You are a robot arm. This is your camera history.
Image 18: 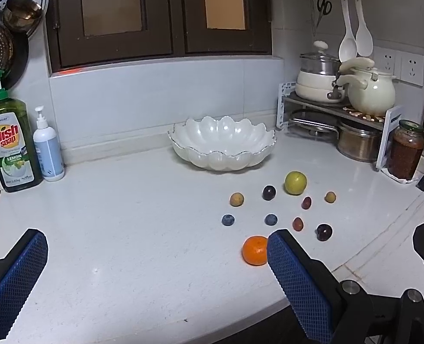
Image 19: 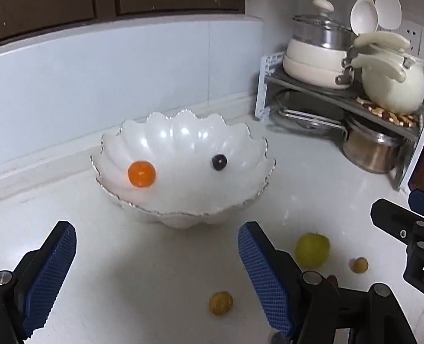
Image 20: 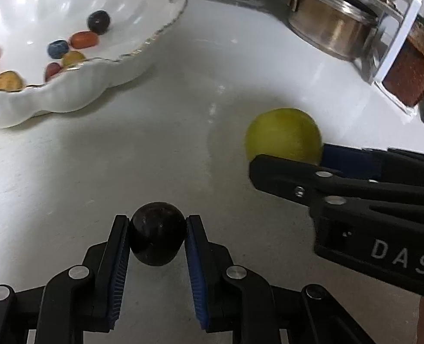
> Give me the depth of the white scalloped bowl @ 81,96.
0.149 m
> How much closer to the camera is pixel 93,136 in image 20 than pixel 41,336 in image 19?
0.034 m
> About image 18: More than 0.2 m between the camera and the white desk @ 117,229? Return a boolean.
True
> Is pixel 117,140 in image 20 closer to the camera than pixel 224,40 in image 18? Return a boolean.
True
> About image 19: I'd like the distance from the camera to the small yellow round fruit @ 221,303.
0.267 m
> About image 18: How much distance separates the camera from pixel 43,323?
0.252 m
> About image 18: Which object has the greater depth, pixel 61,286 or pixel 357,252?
Pixel 357,252
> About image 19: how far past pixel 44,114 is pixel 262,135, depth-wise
0.244 m
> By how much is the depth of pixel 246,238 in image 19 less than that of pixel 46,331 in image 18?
0.130 m
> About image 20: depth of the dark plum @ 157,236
0.108 m
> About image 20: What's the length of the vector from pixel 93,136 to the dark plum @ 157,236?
0.108 m
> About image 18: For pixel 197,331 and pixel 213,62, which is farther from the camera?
Pixel 213,62
